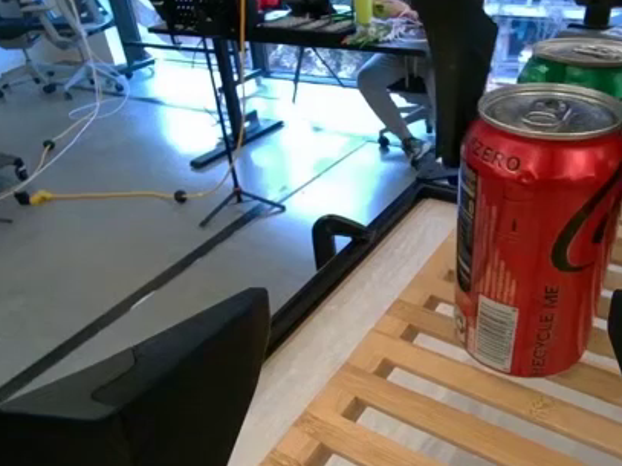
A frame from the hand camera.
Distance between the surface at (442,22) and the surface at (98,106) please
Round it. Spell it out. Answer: Four hundred thirty-eight centimetres
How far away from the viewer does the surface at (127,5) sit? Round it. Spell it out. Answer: Four hundred seven centimetres
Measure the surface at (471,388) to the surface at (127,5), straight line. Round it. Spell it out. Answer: Four hundred fifty-two centimetres
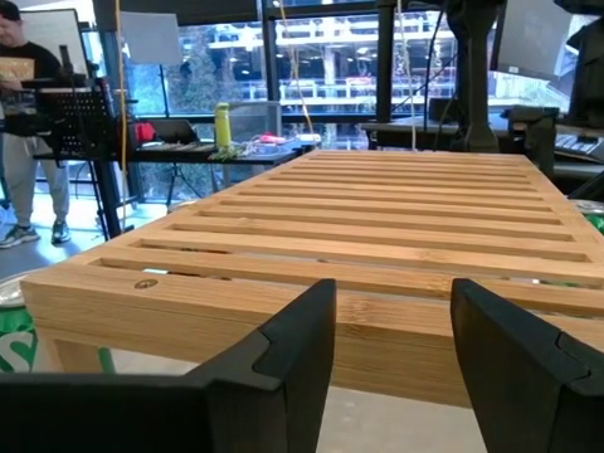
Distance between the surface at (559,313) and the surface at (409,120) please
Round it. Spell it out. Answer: One hundred fifteen centimetres
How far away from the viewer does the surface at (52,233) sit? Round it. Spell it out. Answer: Three hundred forty-eight centimetres
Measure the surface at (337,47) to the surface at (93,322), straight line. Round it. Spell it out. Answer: Three hundred forty-eight centimetres
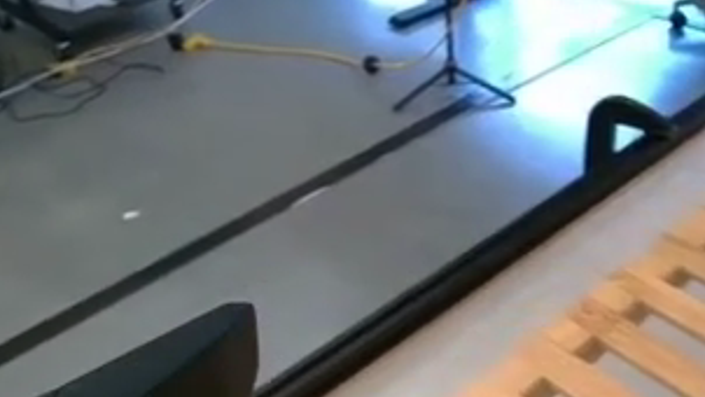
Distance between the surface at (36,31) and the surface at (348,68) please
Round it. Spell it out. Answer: One hundred forty-nine centimetres
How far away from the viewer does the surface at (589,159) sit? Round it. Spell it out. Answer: Seventy centimetres
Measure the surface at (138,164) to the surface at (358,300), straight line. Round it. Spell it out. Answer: One hundred one centimetres
